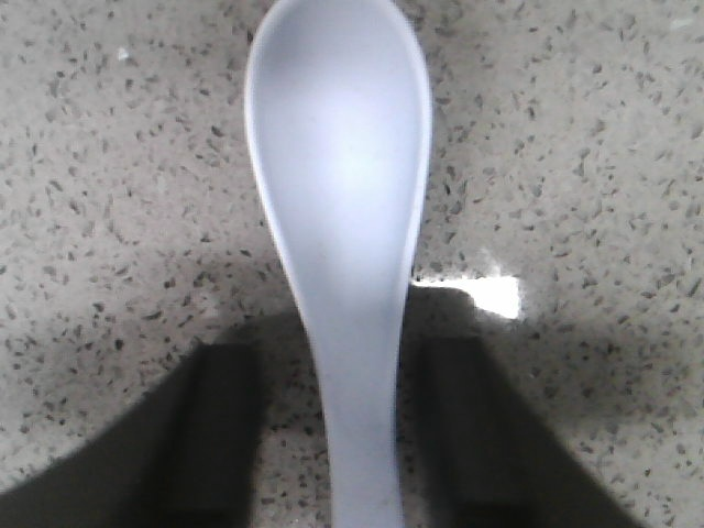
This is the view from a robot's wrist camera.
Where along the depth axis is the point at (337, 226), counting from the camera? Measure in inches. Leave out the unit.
4.5
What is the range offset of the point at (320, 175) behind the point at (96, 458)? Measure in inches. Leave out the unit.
1.7
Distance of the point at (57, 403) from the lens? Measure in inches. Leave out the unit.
5.3
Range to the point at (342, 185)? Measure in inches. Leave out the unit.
4.4
